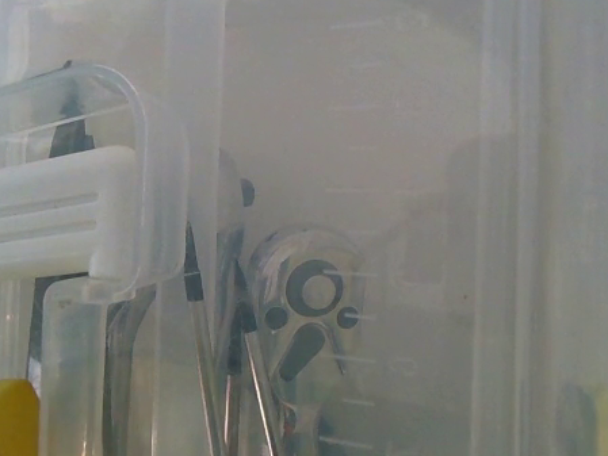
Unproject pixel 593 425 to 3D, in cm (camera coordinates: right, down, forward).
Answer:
(4.8, 3.3, 8.9)

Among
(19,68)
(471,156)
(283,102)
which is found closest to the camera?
(471,156)

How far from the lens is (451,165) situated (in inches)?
6.98

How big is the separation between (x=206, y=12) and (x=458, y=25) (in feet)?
0.32

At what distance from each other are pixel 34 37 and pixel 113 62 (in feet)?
0.16

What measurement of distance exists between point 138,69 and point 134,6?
28 mm

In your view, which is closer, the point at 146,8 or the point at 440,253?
the point at 440,253

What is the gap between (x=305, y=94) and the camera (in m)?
0.20

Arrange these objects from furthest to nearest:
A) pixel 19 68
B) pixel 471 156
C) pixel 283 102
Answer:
pixel 19 68 → pixel 283 102 → pixel 471 156

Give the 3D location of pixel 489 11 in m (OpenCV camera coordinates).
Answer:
(0.061, -0.071, 0.171)

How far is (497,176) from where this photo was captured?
6.70 inches

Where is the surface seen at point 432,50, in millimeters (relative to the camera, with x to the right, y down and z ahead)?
(44, -61, 180)

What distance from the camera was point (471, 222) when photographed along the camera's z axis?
0.17 m

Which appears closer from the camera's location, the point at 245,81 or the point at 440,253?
the point at 440,253

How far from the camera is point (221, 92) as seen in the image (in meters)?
0.20

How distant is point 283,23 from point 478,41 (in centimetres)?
7.2

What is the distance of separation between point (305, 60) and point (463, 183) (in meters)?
0.07

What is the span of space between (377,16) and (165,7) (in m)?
0.09

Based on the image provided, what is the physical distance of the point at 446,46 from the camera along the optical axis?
0.585 ft

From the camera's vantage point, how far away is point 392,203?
184 millimetres

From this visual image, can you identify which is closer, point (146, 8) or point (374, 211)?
point (374, 211)

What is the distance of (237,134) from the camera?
0.663ft

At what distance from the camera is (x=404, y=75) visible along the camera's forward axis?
0.18 metres
